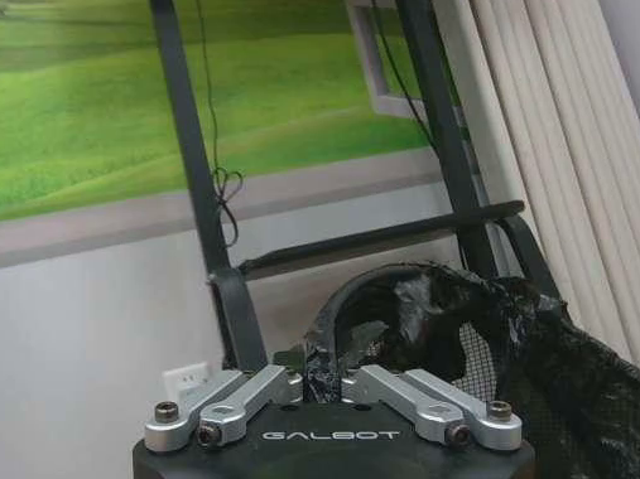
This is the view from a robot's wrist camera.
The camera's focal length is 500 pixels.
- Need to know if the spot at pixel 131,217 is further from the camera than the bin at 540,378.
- Yes.
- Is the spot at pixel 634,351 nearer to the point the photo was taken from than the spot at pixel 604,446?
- No.
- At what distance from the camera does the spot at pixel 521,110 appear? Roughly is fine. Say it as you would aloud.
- One thousand sixty-four millimetres.
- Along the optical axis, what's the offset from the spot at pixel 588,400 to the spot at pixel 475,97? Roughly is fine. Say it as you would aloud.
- Seven hundred ninety-two millimetres.
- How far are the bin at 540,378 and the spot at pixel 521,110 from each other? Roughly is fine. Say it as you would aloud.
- Eight hundred eighty-five millimetres.
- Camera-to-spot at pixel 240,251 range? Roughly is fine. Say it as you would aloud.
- One thousand two millimetres.
